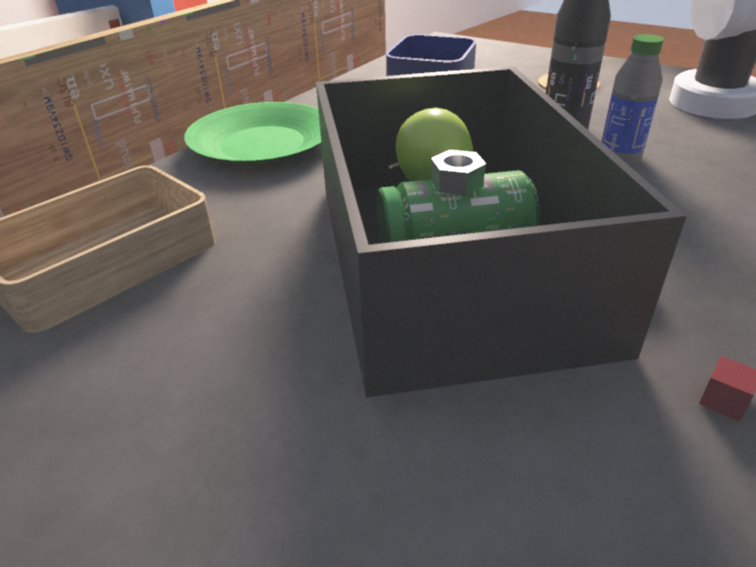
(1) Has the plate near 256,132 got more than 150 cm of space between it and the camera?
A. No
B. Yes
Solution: A
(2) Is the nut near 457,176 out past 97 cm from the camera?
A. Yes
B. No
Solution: B
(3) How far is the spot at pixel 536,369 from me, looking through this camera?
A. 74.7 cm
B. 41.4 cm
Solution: B
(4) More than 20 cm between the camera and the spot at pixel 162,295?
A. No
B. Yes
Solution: B
